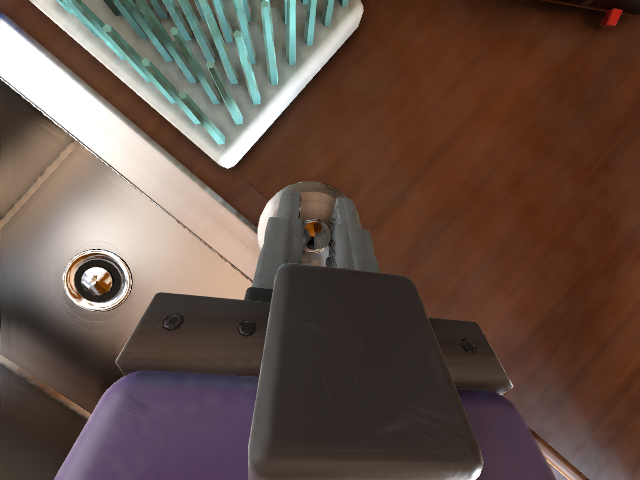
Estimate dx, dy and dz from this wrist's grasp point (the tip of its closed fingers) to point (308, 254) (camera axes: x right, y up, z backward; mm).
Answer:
(-4, -25, -8)

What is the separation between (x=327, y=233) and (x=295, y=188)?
0.038 meters

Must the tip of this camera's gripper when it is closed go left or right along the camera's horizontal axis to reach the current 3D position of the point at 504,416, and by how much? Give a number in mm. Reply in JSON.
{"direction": "right", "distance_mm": 45}

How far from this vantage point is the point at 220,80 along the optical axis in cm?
13.9

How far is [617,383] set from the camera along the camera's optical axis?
0.283m

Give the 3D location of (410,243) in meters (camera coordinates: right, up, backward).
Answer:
(0.084, -0.003, -0.245)

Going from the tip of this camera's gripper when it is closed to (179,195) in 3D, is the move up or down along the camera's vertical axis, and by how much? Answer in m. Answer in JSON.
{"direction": "up", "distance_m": 0.021}

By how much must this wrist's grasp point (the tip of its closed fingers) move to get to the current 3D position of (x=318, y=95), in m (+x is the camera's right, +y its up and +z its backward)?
(0.002, 0.109, -0.068)

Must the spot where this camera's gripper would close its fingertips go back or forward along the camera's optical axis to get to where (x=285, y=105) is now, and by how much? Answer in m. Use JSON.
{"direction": "forward", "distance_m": 0.053}

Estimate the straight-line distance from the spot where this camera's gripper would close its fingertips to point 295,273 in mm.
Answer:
106

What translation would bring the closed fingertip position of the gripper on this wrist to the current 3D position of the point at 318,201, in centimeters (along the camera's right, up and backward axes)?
(0.2, 0.9, -0.7)

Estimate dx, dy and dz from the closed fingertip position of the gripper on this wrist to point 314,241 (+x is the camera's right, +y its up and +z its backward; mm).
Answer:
(0, -16, 11)

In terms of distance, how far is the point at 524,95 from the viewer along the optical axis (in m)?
0.247

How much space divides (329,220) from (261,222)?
0.043m

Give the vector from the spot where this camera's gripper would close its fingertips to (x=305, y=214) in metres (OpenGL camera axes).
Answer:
(-0.006, 0.000, -0.006)

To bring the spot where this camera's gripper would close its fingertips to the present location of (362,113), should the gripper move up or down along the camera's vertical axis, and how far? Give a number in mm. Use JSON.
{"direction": "up", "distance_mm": 96}

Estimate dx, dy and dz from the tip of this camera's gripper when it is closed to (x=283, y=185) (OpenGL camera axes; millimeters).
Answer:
(-29, 32, -70)

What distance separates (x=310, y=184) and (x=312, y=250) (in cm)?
4.5

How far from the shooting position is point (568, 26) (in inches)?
9.74

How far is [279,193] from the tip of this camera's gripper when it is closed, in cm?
2.7
